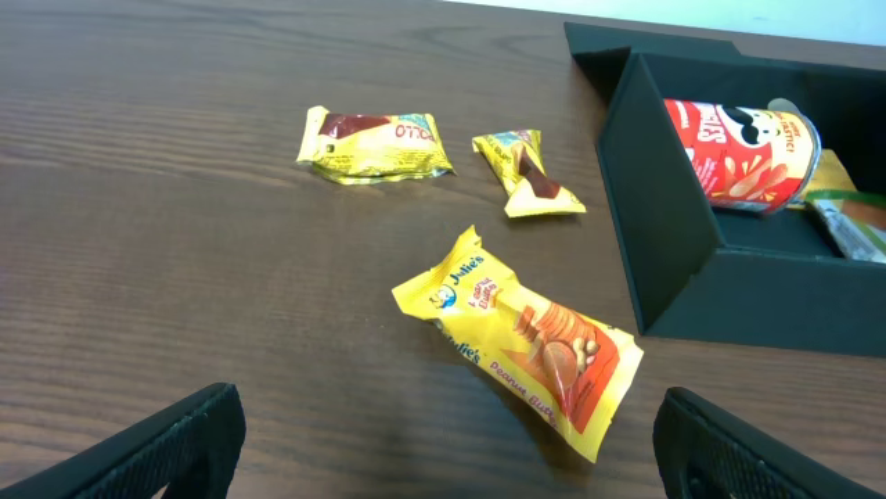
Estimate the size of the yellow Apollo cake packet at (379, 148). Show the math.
Actual size: about 9.5 cm
Edges: (302, 142), (443, 153)
Size in pixels = sqrt((443 - 302)^2 + (153 - 142)^2) = 141 px
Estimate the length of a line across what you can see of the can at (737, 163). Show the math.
Actual size: about 6.4 cm
Edges: (733, 208), (744, 108)
Size in pixels = sqrt((744 - 733)^2 + (208 - 108)^2) = 101 px
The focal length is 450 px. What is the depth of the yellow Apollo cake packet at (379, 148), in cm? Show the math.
Distance = focal length * actual size / size in pixels = 450 * 9.5 / 141 = 30.3 cm
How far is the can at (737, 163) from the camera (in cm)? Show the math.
Distance = focal length * actual size / size in pixels = 450 * 6.4 / 101 = 28.5 cm
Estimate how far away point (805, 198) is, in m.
0.31
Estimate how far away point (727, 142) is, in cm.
27.1
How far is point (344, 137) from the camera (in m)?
0.29
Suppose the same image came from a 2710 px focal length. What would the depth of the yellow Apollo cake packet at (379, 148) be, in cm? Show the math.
Distance = focal length * actual size / size in pixels = 2710 * 9.5 / 141 = 182.6 cm
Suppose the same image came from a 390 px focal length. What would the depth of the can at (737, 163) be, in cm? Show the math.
Distance = focal length * actual size / size in pixels = 390 * 6.4 / 101 = 24.7 cm
